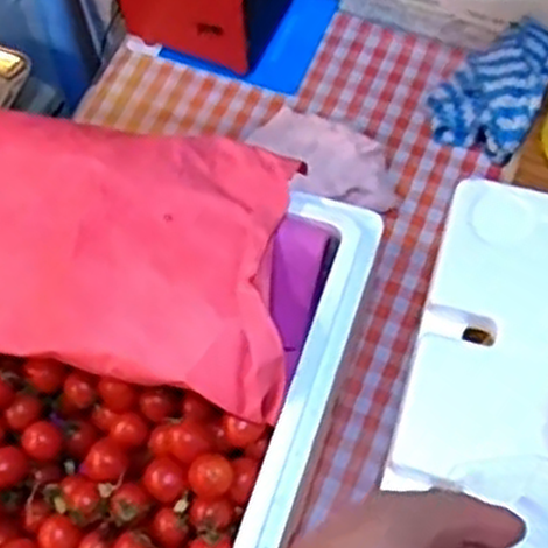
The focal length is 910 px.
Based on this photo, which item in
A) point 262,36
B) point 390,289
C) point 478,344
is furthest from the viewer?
point 262,36

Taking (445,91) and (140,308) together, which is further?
(445,91)

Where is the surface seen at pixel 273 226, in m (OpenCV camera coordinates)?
(-0.001, -0.031, 0.601)

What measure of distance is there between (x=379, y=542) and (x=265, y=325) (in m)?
0.245

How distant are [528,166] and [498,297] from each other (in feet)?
0.720

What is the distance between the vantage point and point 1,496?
23.98 inches

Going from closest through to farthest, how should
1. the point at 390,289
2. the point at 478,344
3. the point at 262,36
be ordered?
the point at 478,344 → the point at 390,289 → the point at 262,36

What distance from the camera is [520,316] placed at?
0.556 metres

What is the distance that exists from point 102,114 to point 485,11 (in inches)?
13.91

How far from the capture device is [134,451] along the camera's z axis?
61.2 cm

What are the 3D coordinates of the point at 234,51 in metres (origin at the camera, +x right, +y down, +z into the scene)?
(-0.035, -0.195, 0.799)

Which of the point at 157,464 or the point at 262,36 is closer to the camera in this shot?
the point at 157,464

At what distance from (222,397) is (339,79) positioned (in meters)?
0.389

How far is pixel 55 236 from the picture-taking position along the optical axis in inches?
22.86

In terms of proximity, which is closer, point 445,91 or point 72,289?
point 72,289

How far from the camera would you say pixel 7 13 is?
1010 millimetres

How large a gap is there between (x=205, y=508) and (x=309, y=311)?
141mm

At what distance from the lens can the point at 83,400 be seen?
625mm

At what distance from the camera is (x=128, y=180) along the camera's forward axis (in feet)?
2.015

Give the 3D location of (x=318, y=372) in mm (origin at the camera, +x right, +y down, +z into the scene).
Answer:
(28, 62, 576)

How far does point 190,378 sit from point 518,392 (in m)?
0.194

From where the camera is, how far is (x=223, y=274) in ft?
1.901

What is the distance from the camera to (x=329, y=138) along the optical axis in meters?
0.778
